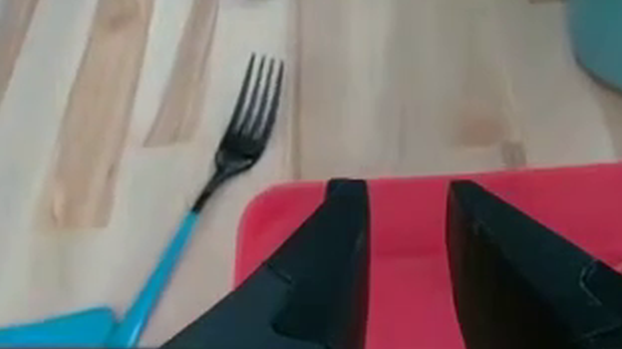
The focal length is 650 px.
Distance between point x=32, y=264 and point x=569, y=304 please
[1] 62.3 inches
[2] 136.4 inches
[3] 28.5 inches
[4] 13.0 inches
4
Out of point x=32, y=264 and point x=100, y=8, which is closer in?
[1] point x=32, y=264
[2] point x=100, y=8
1
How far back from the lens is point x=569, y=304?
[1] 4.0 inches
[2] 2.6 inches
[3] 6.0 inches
2
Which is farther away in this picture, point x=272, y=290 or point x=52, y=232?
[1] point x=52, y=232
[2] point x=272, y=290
1
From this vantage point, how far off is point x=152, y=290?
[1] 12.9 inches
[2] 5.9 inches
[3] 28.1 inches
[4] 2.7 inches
1
